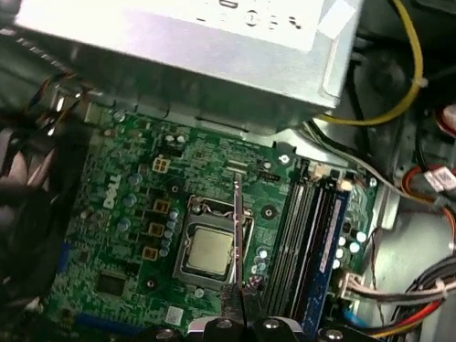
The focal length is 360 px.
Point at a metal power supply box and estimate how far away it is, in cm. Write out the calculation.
Position in the image: (226, 28)
Opposite edges: (12, 33), (354, 33)
Size in the image = 354 - 12 = 342 px
True size ≈ 14.0 cm
Depth = focal length · true size / size in the image = 360 · 14.0 / 342 = 14.7 cm
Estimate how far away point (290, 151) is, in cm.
29.4
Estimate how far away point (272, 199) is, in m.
0.283
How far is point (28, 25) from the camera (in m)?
0.139
